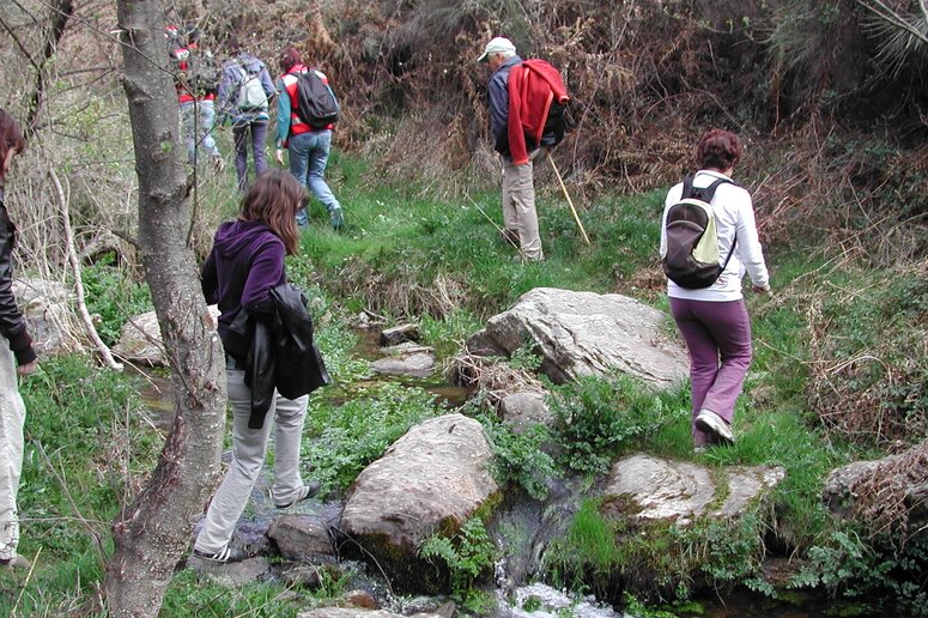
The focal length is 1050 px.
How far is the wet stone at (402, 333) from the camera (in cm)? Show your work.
Edge pixels: (378, 337), (421, 331)
Real size ≈ 41.0 cm
Size in pixels = √((421 - 378)² + (337 - 331)²) = 43 px
Distance = focal length × real size / size in pixels = 1050 × 41.0 / 43 = 1001.2 cm
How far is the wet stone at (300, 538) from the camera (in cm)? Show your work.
Edge pixels: (265, 535), (333, 542)
Real size ≈ 39.1 cm
Size in pixels = √((333 - 265)² + (542 - 535)²) = 68 px
Distance = focal length × real size / size in pixels = 1050 × 39.1 / 68 = 603.8 cm
